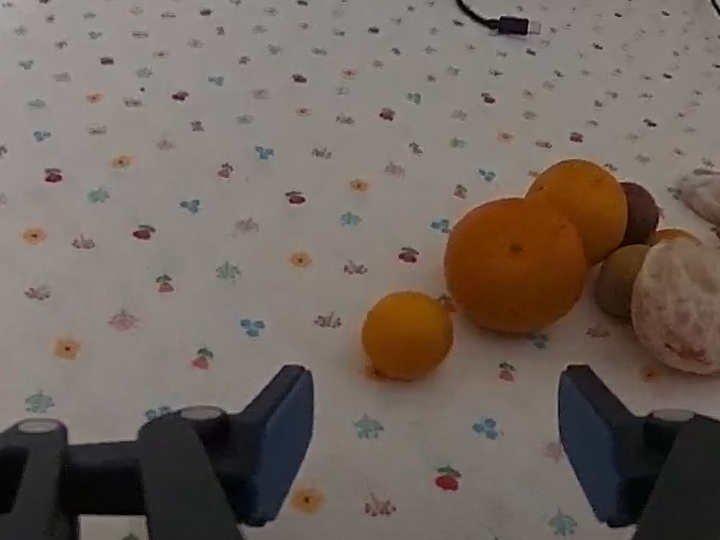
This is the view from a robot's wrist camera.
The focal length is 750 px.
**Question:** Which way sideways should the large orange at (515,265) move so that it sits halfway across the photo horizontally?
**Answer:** left

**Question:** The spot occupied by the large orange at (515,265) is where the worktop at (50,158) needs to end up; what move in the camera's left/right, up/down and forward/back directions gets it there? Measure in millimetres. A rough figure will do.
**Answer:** right: 166 mm, down: 35 mm, back: 32 mm

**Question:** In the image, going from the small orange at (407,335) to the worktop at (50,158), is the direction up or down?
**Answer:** up

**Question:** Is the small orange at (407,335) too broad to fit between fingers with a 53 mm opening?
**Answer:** no

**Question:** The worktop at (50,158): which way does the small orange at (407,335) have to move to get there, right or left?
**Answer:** left

